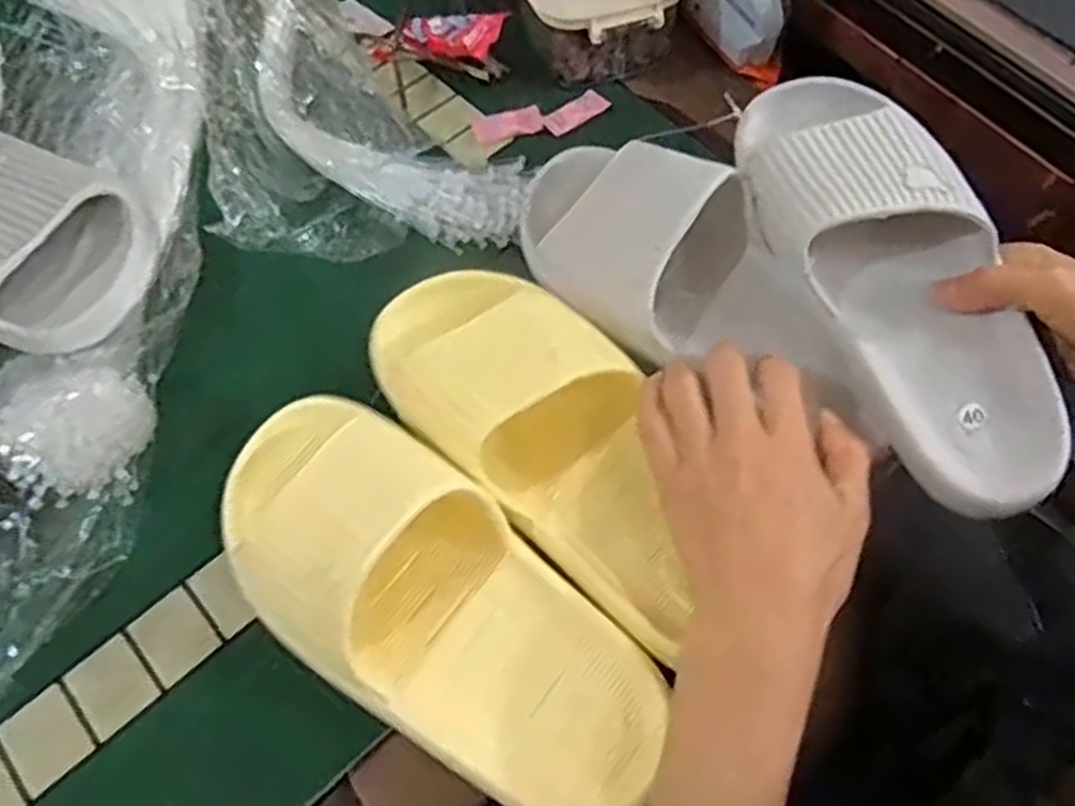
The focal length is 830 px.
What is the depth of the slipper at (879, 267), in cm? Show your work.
Edges: (777, 85), (1044, 501)
Real size across the line of sight ≈ 25.1 cm
Apparent size = √((1044 − 777)² + (501 − 85)²) = 494 px
Depth = focal length × real size ÷ apparent size = 830 × 25.1 ÷ 494 = 42.2 cm
